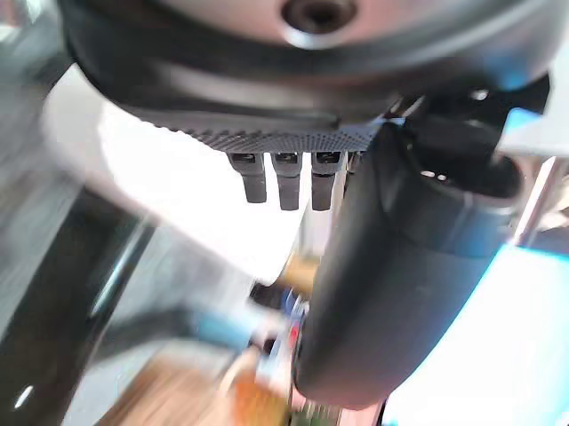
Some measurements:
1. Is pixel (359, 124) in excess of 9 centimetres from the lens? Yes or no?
no
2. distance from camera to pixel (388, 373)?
Seen from the camera, pixel (388, 373) lies at a depth of 9.3 centimetres.
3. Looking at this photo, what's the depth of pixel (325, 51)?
Seen from the camera, pixel (325, 51) lies at a depth of 4.7 centimetres.
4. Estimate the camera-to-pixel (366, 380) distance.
In this image, the depth of pixel (366, 380) is roughly 10.0 centimetres.
